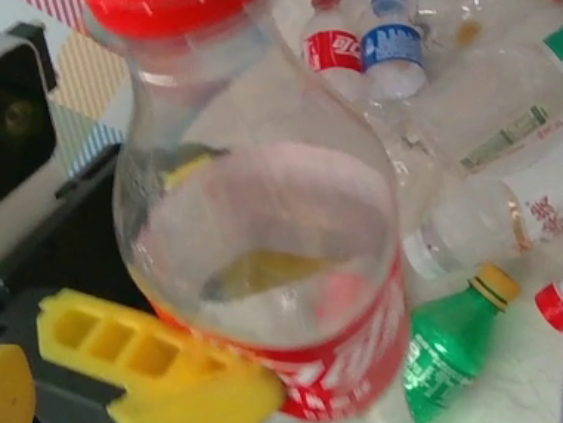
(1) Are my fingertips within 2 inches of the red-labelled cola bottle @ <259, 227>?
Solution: Yes
